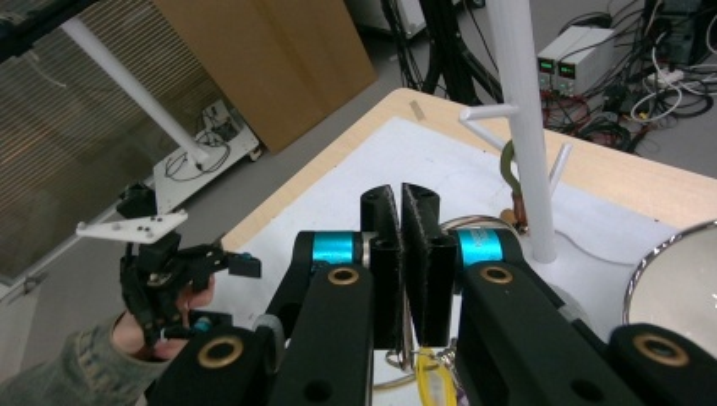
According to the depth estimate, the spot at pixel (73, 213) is 2.26m from the camera.
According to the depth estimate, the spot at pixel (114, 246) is 2.12m from the camera.
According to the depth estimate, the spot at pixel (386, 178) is 0.52m from the camera.
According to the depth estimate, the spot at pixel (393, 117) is 0.61m from the camera.
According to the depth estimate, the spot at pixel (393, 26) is 1.20m from the camera.
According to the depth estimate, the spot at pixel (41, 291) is 2.14m from the camera.
